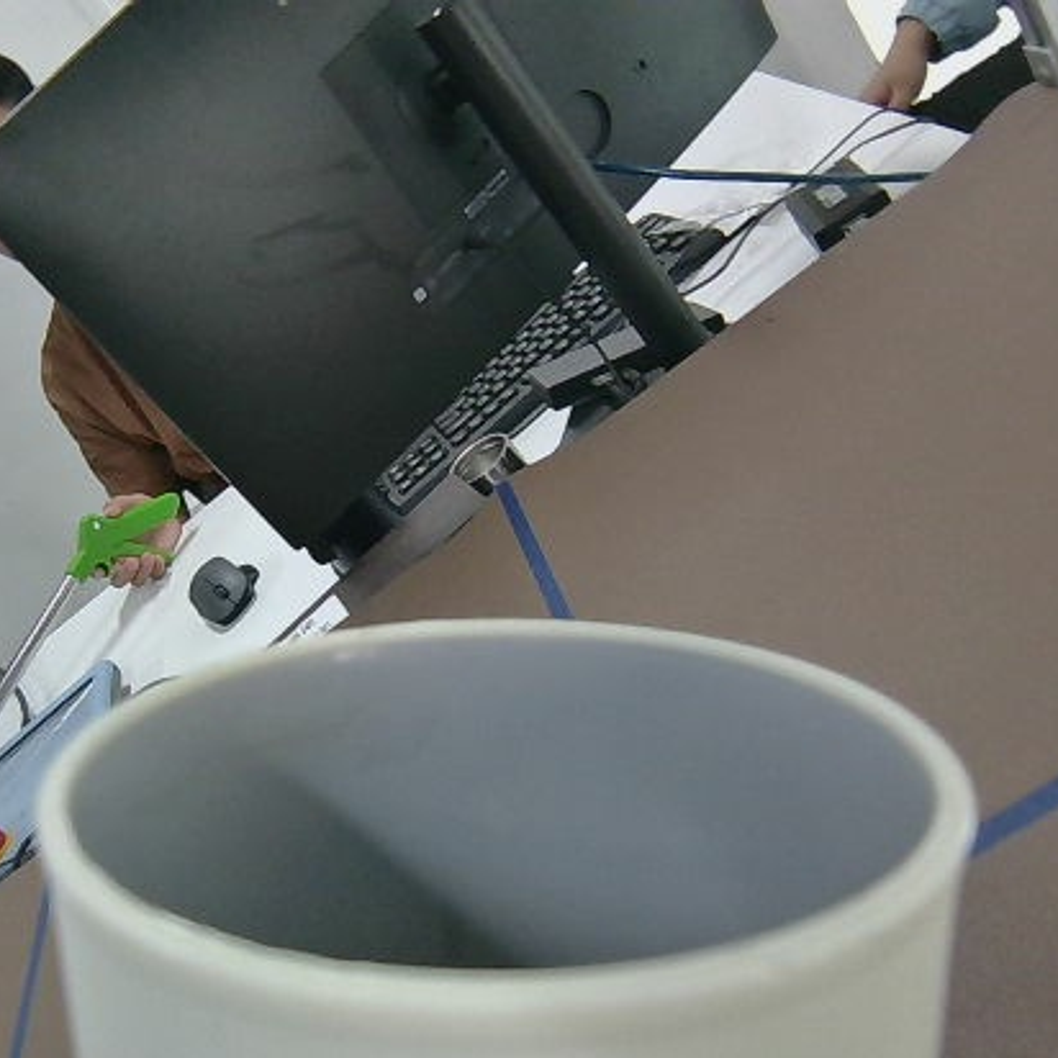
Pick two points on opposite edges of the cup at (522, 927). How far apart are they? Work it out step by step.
Real size ≈ 7.5 cm
Opposite edges: (57, 927), (951, 927)
Size in the image = 951 − 57 = 894 px
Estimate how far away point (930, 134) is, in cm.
90.8
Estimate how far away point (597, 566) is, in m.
0.63
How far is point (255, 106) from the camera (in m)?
0.71
